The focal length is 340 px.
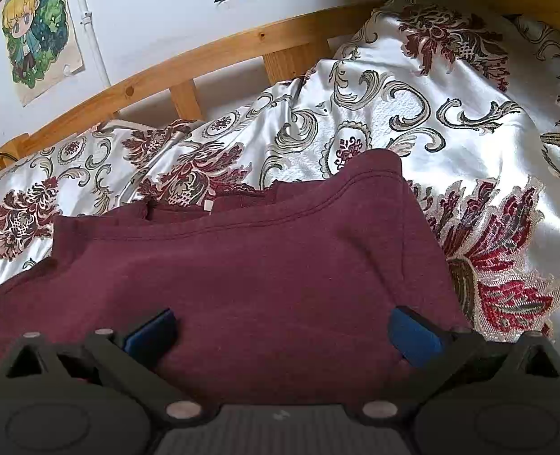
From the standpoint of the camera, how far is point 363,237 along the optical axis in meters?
0.171

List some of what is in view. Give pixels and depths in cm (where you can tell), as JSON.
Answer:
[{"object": "white floral bedspread", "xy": [437, 123], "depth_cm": 24.7}, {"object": "wooden bed rail", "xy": [189, 60], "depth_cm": 54.8}, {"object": "maroon garment", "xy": [243, 280]}]

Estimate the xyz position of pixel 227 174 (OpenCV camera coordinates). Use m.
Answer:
(-0.057, -0.058, 0.357)

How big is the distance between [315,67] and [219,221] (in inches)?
11.96

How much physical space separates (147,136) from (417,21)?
0.513 metres

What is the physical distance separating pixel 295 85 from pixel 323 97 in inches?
3.08

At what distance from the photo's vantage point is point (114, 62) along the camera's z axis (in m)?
0.615

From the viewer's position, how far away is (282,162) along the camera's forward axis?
0.336m

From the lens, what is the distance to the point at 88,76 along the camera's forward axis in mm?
630

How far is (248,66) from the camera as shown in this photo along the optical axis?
0.560m

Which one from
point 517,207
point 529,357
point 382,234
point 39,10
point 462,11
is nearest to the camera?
point 529,357

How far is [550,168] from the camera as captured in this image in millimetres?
120

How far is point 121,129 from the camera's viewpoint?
599mm

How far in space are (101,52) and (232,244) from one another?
2.210 feet

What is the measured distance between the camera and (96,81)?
0.636 m

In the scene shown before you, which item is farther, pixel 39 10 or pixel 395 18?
pixel 39 10

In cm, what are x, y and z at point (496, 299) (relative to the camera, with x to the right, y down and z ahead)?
(8.4, 2.8, 10.7)

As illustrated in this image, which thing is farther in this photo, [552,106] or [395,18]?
[395,18]
